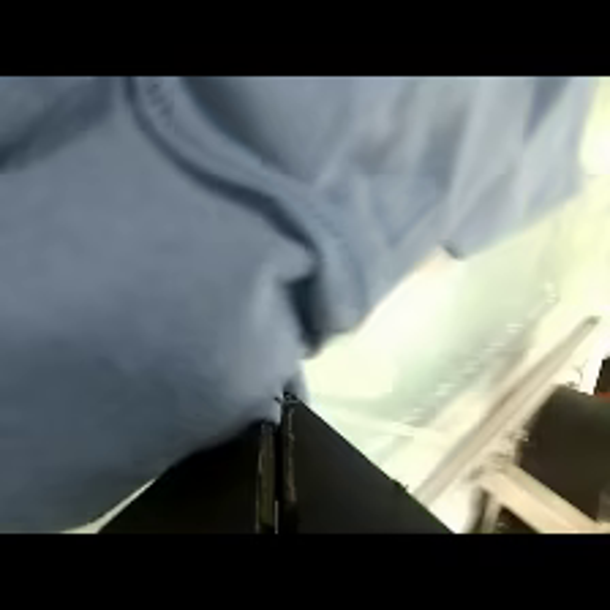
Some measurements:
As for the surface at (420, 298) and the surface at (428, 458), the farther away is the surface at (428, 458).
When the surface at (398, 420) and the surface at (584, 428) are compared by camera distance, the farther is the surface at (584, 428).
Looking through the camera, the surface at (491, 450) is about 48.6 centimetres away.
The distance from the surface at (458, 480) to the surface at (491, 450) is 4.0 centimetres.
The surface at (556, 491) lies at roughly 48.7 centimetres from the camera.
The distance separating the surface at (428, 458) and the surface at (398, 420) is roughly 6.7 centimetres.
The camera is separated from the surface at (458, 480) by 46.5 centimetres.
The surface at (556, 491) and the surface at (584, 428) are 5.2 centimetres apart.
